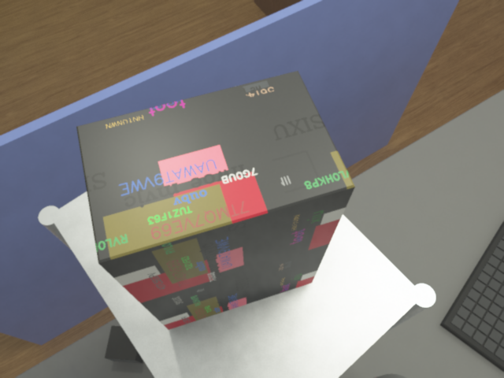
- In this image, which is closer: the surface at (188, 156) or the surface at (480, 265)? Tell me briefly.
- Looks like the surface at (188, 156).
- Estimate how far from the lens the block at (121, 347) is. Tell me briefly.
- 65.3 cm, roughly.
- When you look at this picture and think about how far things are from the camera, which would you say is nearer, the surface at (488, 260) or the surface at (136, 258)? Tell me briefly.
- It looks like the surface at (136, 258) is nearer.
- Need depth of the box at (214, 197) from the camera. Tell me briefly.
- The camera is 17.3 cm from the box at (214, 197).
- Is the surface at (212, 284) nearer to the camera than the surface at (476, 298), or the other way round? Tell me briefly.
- The surface at (212, 284) is closest.
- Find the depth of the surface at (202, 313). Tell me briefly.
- That's 28.1 cm.
